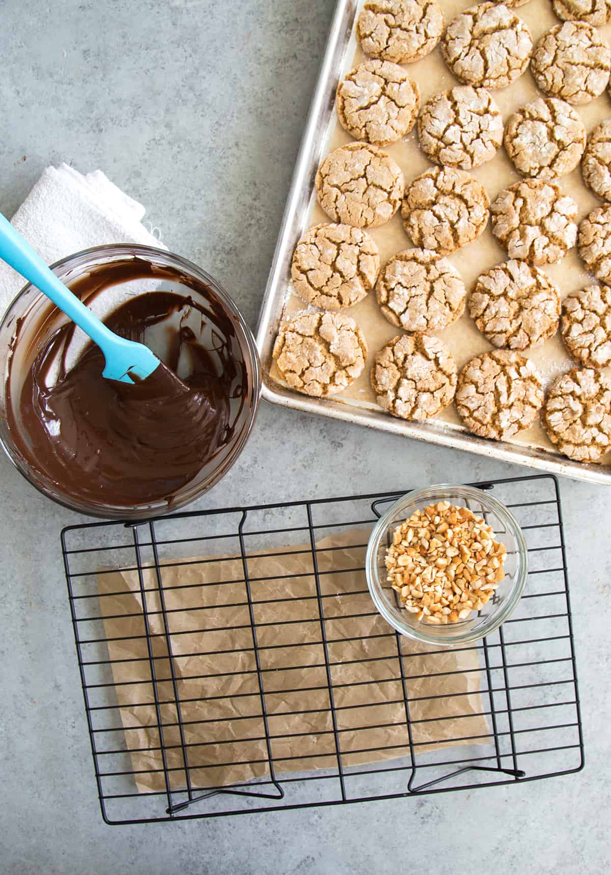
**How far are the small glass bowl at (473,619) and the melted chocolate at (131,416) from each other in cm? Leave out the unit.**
30.0

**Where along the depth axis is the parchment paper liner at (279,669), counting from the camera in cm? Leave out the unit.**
72.3

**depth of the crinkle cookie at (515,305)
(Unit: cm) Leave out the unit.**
70.6

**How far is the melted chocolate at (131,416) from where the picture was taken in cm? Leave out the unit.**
64.4

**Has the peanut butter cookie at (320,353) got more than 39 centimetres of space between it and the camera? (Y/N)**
Y

